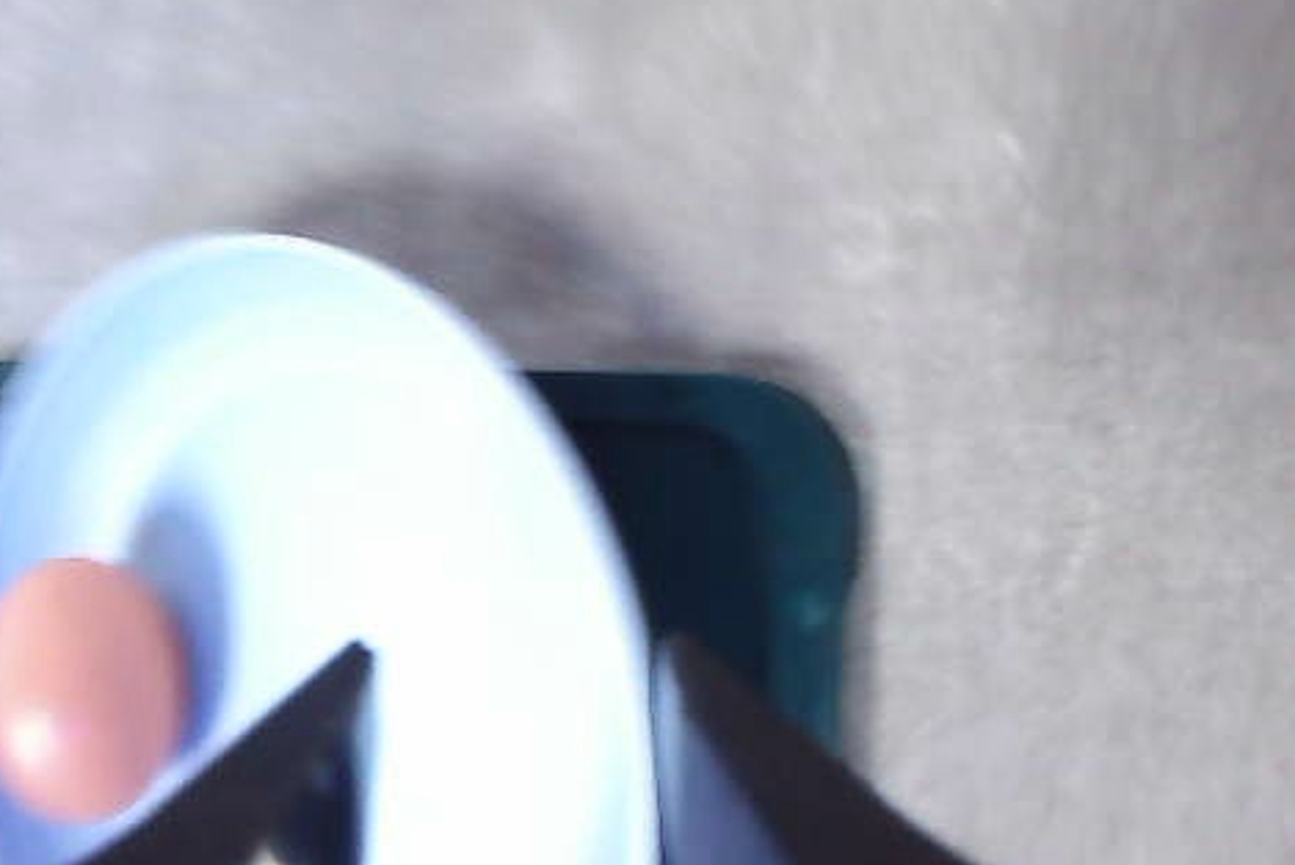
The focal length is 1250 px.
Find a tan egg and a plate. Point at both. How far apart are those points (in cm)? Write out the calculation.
Tan egg: at (81, 659), depth ≈ 28.0 cm
Plate: at (258, 421), depth ≈ 27.9 cm
Offset in the image plane ≈ 6.6 cm
Depth offset = 28.0 - 27.9 = 0.1 cm
Distance = √(offset in the image plane² + depth offset²) = √(6.6² + 0.1²) = 6.6 cm
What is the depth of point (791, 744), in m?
0.099
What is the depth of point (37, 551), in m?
0.310
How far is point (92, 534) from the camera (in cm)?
30.8
